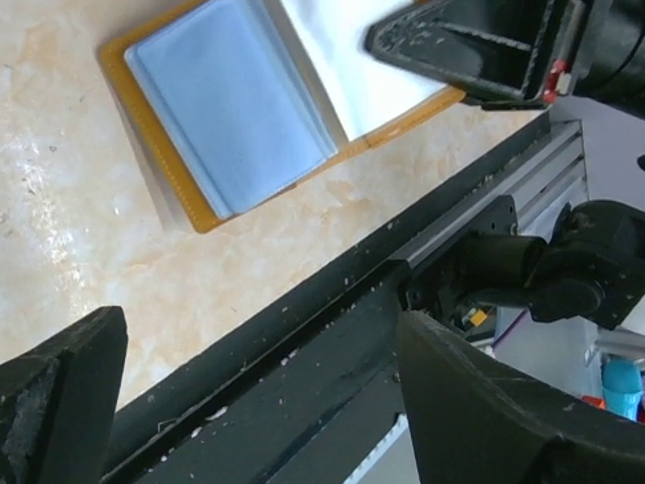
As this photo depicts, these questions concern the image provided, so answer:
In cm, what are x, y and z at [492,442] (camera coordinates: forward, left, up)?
(9.1, -2.6, -3.1)

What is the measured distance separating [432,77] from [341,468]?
0.28 metres

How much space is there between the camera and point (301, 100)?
0.922 feet

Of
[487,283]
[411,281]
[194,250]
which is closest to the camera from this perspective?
[194,250]

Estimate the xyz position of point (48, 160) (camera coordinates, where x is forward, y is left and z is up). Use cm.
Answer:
(25.3, 12.6, 3.8)

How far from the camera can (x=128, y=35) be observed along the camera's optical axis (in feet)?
0.89

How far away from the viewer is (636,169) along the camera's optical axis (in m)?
0.72

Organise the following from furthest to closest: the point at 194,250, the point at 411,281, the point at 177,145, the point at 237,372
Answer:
1. the point at 411,281
2. the point at 237,372
3. the point at 194,250
4. the point at 177,145

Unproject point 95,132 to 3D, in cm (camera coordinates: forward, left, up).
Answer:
(26.9, 11.0, 5.3)

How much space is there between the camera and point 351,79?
0.28 m

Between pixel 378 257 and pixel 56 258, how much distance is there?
0.26 m

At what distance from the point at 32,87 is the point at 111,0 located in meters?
0.06

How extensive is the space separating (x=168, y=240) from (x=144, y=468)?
0.409 ft

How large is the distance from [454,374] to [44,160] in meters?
0.22

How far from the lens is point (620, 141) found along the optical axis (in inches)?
28.44

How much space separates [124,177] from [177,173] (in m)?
0.03

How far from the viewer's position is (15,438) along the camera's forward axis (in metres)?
0.08

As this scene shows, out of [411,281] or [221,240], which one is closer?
[221,240]

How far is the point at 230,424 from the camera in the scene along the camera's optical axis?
34.2 centimetres

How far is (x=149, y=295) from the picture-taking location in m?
0.30

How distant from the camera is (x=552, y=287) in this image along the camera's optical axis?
442 mm

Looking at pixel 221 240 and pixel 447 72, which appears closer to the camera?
pixel 447 72
